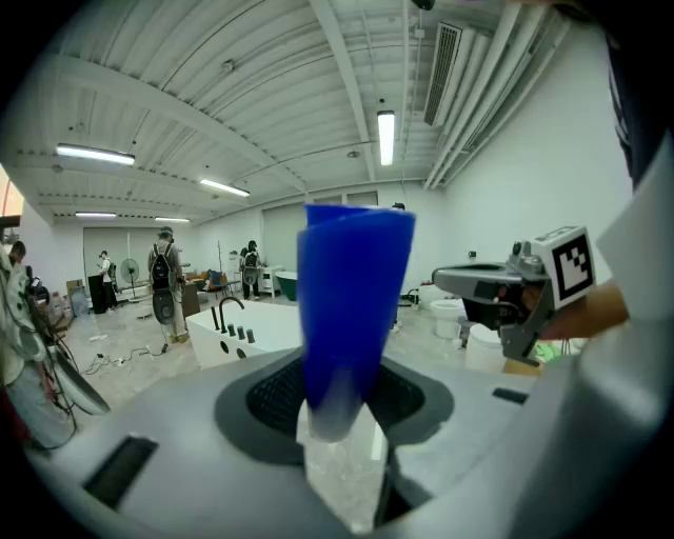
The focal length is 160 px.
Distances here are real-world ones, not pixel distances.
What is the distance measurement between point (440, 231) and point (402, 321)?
2260 mm

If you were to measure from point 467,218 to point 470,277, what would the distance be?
315.4 cm

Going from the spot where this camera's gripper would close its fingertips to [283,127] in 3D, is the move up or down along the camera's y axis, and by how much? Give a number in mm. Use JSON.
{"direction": "up", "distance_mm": 2052}

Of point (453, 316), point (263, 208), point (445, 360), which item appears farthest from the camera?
point (263, 208)

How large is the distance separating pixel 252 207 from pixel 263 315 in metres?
4.427

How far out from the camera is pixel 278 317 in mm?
1401

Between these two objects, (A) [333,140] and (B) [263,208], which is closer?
(A) [333,140]

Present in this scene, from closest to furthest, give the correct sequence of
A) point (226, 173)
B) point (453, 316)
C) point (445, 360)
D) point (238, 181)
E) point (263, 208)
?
point (445, 360) → point (453, 316) → point (226, 173) → point (238, 181) → point (263, 208)

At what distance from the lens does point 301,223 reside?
4244 mm

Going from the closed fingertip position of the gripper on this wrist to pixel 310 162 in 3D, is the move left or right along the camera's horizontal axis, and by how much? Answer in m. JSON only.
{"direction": "left", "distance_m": 0.508}

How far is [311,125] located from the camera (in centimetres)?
174.9

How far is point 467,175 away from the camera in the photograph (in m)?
1.964

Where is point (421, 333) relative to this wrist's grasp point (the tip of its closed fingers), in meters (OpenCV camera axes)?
(1.186, 0.814, 1.858)

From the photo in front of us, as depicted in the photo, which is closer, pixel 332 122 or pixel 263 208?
pixel 332 122

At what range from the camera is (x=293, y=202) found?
4.188m

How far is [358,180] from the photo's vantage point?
11.056 ft

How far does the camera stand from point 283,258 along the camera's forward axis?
451.6 cm

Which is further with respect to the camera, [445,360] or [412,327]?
[412,327]

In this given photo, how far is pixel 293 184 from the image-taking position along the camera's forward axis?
3.260 meters

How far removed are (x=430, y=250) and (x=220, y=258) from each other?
20.221ft

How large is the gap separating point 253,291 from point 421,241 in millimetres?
4412

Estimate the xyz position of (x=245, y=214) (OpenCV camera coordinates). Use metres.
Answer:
(-2.931, -1.856, 4.649)

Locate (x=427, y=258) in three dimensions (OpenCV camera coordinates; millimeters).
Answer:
(2059, -279, 3291)

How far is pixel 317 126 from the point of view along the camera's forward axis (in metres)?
1.775

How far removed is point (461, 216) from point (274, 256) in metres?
4.764

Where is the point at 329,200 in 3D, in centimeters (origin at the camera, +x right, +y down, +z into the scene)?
(-16.8, -183.0, 392.9)

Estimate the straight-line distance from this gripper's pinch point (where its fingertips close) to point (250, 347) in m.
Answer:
1.085
